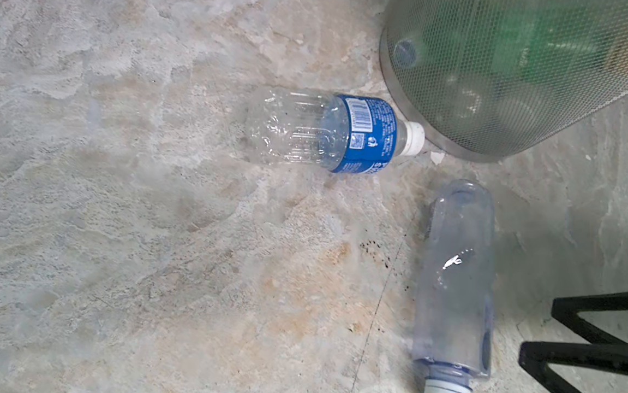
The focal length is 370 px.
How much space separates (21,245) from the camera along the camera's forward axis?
23.4 centimetres

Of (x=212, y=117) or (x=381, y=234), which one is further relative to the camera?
(x=381, y=234)

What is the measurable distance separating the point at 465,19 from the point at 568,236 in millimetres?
271

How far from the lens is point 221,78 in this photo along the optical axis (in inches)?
13.67

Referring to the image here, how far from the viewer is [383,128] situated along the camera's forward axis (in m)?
0.32

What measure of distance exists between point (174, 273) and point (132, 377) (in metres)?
0.07

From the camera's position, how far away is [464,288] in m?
0.30

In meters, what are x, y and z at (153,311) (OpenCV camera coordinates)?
(-0.116, 0.077, 0.252)

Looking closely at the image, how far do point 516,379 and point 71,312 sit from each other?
1.233ft

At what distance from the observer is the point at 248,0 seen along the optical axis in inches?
15.66

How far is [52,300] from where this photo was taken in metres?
0.23

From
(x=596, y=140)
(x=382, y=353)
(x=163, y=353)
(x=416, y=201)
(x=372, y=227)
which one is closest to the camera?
(x=163, y=353)

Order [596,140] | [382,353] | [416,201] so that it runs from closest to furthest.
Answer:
[382,353]
[416,201]
[596,140]

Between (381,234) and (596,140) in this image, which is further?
(596,140)

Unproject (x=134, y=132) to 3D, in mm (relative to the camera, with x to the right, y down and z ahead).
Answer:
(-151, -50, 295)

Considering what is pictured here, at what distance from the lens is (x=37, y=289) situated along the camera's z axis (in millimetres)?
228

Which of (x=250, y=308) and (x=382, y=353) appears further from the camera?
(x=382, y=353)

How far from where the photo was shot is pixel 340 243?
1.089 feet

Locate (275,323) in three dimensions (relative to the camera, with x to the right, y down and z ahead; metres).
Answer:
(-0.032, 0.093, 0.283)

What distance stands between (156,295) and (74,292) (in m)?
0.05

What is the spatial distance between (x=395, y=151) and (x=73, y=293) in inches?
10.63

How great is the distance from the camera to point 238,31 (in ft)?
1.23

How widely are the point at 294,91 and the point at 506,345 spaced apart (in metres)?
0.30
